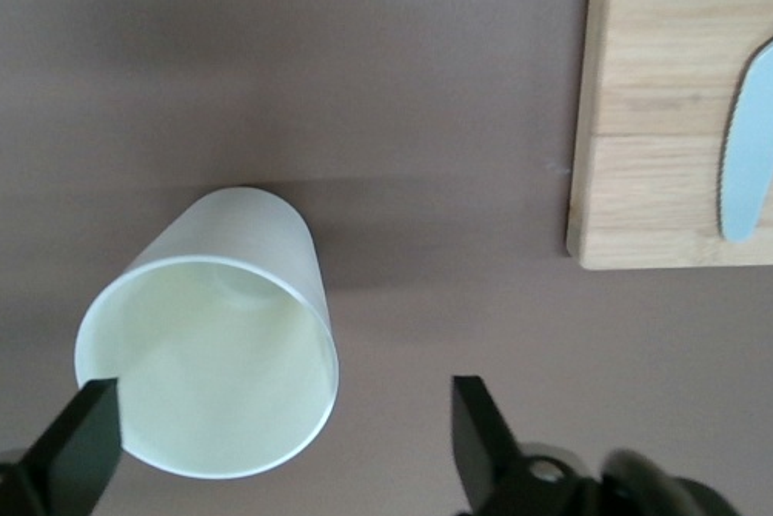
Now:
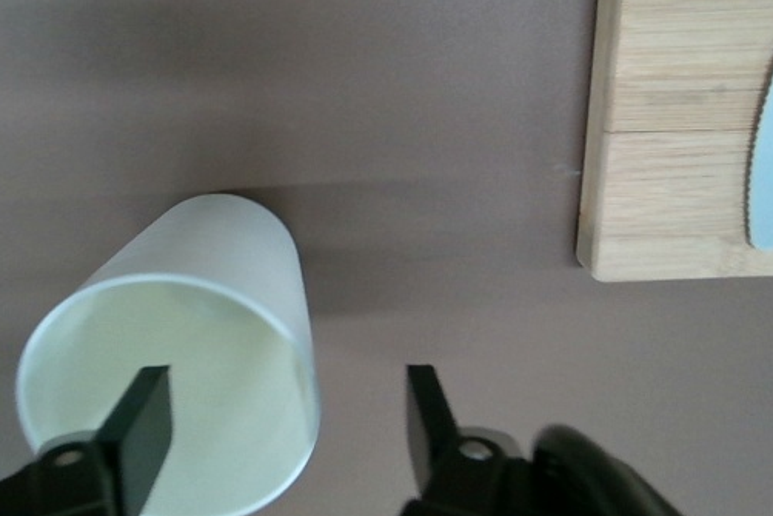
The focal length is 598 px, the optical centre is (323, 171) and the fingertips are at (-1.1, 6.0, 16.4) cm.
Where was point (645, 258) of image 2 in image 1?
[628, 248]
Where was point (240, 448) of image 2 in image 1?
[266, 411]
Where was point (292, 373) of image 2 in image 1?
[315, 345]
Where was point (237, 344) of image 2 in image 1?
[261, 322]
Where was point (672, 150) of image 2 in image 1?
[652, 151]
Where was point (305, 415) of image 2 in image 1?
[326, 380]
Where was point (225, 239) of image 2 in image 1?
[251, 228]
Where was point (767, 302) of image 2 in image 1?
[739, 290]
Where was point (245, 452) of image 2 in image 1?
[271, 414]
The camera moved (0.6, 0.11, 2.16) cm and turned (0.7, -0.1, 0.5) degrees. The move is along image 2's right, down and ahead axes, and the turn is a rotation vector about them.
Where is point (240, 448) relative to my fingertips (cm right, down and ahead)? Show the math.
Match in image 1: (266, 411)
Lens distortion: small
Without the rotation = (266, 411) rotated by (-0.7, 0.1, -0.5) degrees = (269, 420)
Shift in x = 269 − 240 = 29 px
Pixels from centre = 269 − 323 = -54 px
Depth = (focal length × move right − pixels from centre × move ahead) / shift = (598 × 0.6 − (-54) × 2.16) / 29 = (358.8 − (-116.64)) / 29 = 475.44 / 29 = 16.4 cm
Right of the camera = (x − centre x) × depth / focal length = (240 − 323) × 16.4 / 598 = -2.3 cm
Down from the camera = (y − centre y) × depth / focal length = (448 − 171) × 16.4 / 598 = 7.6 cm
Offset = (right, down, depth) − fingertips = (-2.3, 7.6, 16.4) − (-1.1, 6.0, 16.4) = (-1.2, 1.6, 0.0) cm
Would closing now pinch that exact spot? maybe
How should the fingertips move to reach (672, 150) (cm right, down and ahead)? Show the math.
Match in image 1: (652, 151)
Lens distortion: small
Without the rotation = (652, 151) rotated by (-0.7, 0.1, -0.5) degrees = (653, 155)
Shift in x = 653 − 672 = -19 px
Pixels from centre = 653 − 323 = 330 px
Depth = (focal length × move right − pixels from centre × move ahead) / shift = (598 × 0.6 − 330 × 2.16) / (-19) = (358.8 − 712.8) / (-19) = -354 / (-19) = 18.6 cm
Right of the camera ≈ 11.0 cm
Down from the camera ≈ -0.7 cm
Offset = (right, down, depth) − fingertips = (11.0, -0.7, 18.6) − (-1.1, 6.0, 16.4) = (12.1, -6.7, 2.2) cm
Would closing now pinch that exact spot? no
